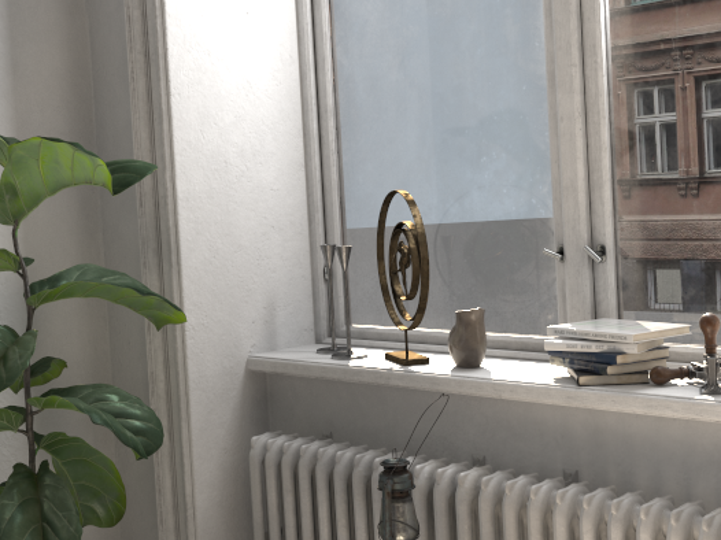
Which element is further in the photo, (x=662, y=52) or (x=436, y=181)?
(x=436, y=181)

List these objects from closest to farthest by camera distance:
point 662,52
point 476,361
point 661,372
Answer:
point 661,372 < point 662,52 < point 476,361

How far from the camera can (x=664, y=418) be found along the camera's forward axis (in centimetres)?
248

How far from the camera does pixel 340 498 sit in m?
2.91

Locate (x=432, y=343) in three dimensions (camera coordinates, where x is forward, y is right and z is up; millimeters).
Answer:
(3198, 186, -191)

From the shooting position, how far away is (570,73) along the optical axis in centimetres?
279

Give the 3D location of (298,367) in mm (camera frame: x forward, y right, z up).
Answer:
(3148, -162, -254)

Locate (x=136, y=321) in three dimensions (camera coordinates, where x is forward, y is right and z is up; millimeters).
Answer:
(3297, -613, -141)

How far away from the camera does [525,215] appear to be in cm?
297

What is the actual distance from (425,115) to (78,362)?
1.17m

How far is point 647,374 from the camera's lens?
8.33 ft

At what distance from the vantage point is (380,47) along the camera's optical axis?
326 cm

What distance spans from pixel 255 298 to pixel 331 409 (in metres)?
0.38

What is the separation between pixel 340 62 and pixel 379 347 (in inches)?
31.4

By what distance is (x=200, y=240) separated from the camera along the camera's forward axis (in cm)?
318

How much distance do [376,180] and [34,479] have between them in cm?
121

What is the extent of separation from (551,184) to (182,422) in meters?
1.13

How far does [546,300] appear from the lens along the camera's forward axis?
2.95 m

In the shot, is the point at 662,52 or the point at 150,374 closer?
the point at 662,52

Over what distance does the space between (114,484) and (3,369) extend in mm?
581

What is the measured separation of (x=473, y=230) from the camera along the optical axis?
3092 mm

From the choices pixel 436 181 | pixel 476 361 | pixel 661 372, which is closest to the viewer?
pixel 661 372

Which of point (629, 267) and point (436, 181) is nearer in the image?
point (629, 267)
